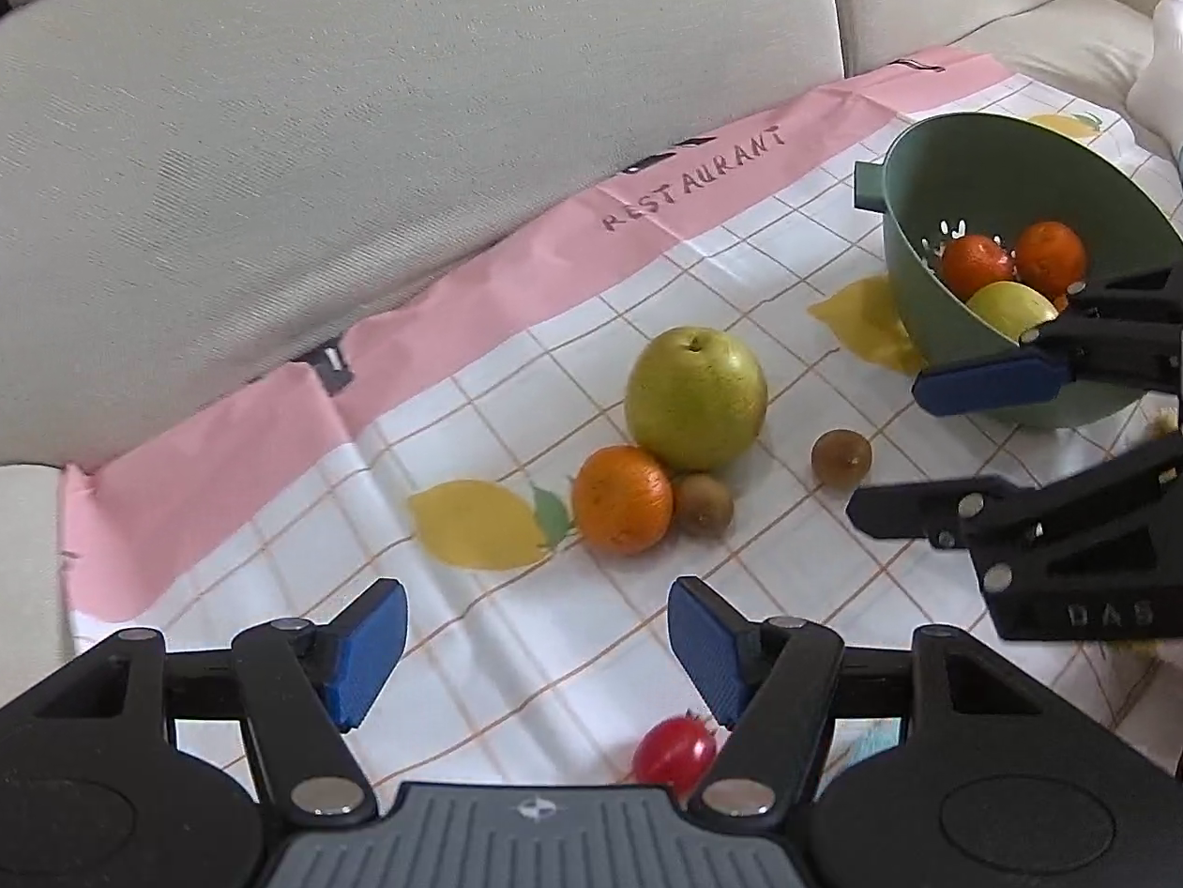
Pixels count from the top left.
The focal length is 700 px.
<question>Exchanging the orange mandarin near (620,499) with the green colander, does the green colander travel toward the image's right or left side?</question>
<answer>Left.</answer>
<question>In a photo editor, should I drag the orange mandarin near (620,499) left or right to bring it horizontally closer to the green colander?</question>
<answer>Right.</answer>
